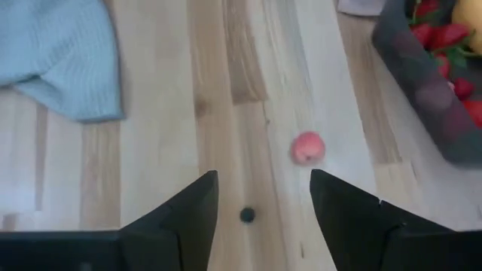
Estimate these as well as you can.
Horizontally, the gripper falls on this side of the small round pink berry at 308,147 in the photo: left
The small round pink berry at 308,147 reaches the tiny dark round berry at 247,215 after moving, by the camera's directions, 5.7 cm to the left, 6.6 cm down and 0.7 cm forward.
